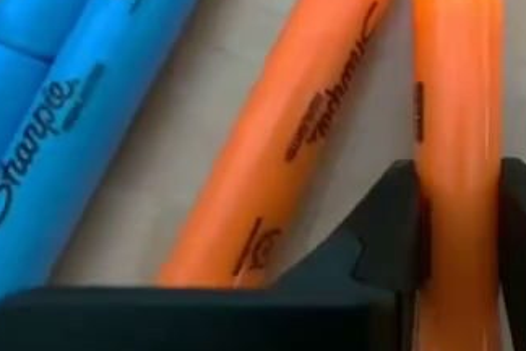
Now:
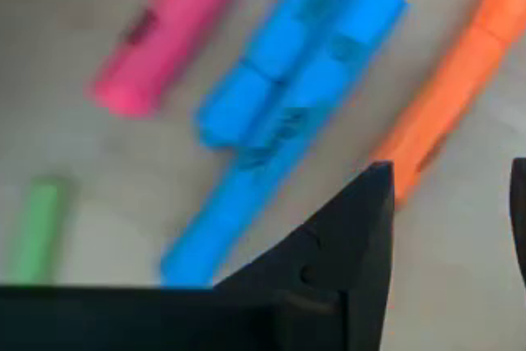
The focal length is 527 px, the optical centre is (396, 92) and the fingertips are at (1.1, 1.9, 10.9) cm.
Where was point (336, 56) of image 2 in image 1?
out of view
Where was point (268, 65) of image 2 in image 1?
[24, 33]
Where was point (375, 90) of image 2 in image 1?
[230, 60]
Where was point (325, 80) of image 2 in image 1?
[101, 29]
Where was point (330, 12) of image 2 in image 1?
out of view
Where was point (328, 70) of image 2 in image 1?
[106, 14]
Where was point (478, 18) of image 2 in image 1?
out of view
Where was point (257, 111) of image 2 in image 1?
[16, 108]
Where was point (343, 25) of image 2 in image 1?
out of view
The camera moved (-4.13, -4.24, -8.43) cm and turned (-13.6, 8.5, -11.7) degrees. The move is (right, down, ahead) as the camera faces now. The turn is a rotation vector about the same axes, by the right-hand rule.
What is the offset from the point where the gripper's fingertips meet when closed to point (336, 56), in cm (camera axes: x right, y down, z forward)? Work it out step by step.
Same point in image 1: out of view, so can't triangulate
Depth ~ 17.1 cm
Right of the camera = (x - centre x) * depth / focal length = (336 - 396) * 17.1 / 527 = -1.9 cm
Down from the camera = (y - centre y) * depth / focal length = (56 - 92) * 17.1 / 527 = -1.2 cm
From the fingertips = (right, down, depth) - fingertips = (-1.9, -1.2, 17.1) - (1.1, 1.9, 10.9) = (-3.0, -3.1, 6.2) cm
If I closed now, would that point be between the fingertips? no
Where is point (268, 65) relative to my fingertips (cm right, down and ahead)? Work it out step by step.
Same point in image 1: (24, 33)
Lens distortion: small
Without the rotation = (24, 33) rotated by (13.6, -8.5, 11.7) degrees = (-107, -220)
Shift in x = -107 - 268 = -375 px
Pixels from centre = -107 - 396 = -503 px
Depth = (focal length * move right - pixels from centre * move ahead) / shift = (527 * (-4.13) - (-503) * (-8.43)) / (-375) = (-2176.51 - 4240.29) / (-375) = -6416.8 / (-375) = 17.1 cm
Right of the camera = (x - centre x) * depth / focal length = (268 - 396) * 17.1 / 527 = -4.2 cm
Down from the camera = (y - centre y) * depth / focal length = (65 - 92) * 17.1 / 527 = -0.9 cm
From the fingertips = (right, down, depth) - fingertips = (-4.2, -0.9, 17.1) - (1.1, 1.9, 10.9) = (-5.3, -2.8, 6.2) cm
If I closed now, would that point be between the fingertips? no
